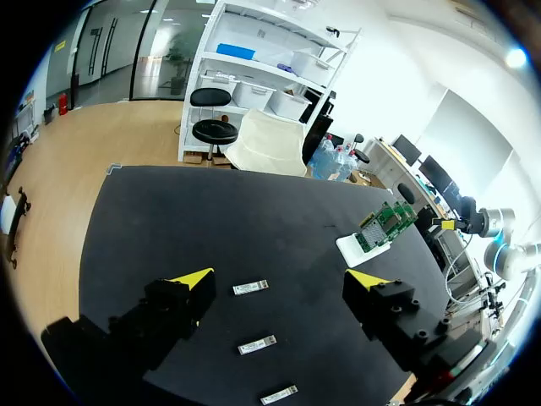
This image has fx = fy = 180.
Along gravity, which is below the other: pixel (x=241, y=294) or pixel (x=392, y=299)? pixel (x=241, y=294)
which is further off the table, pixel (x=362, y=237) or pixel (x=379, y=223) pixel (x=379, y=223)
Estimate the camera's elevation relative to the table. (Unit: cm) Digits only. 26.9
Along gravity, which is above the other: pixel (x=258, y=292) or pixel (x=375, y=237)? pixel (x=375, y=237)
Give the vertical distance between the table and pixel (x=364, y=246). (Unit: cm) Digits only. 4.4
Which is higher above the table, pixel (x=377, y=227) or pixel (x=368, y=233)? pixel (x=377, y=227)
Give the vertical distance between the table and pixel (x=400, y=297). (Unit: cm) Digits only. 22.2
